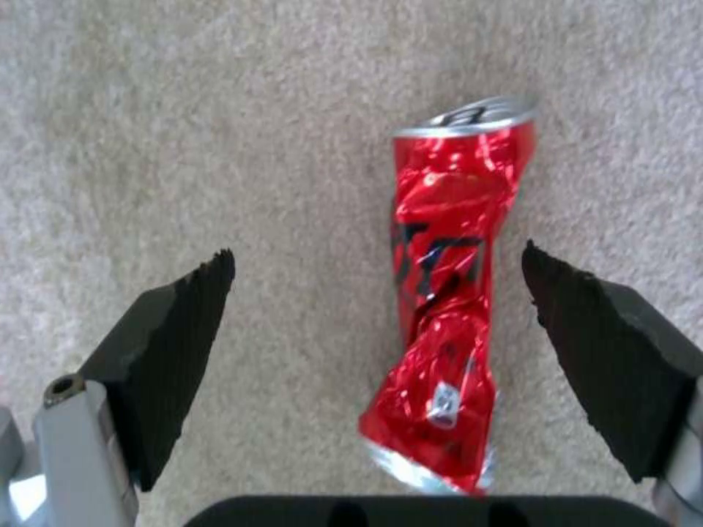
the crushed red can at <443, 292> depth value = 13 cm
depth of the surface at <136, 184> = 21 cm
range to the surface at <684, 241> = 14 cm
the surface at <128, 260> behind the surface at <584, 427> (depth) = 6 cm
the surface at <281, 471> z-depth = 20 cm
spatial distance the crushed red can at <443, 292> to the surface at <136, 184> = 18 cm
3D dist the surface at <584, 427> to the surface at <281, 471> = 15 cm
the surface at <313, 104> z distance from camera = 18 cm
